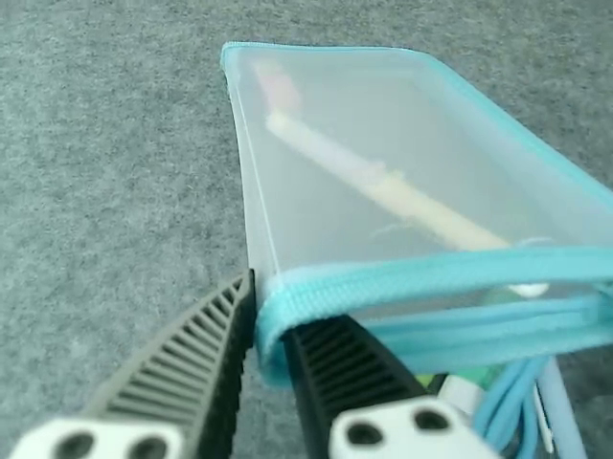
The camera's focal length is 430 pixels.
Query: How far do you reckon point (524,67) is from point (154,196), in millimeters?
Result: 206
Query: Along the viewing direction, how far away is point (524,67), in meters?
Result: 0.238
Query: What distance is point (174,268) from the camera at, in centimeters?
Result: 18.9
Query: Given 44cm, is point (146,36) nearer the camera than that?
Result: Yes
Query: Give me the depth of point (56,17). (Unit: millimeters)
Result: 246
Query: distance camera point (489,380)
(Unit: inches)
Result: 6.4
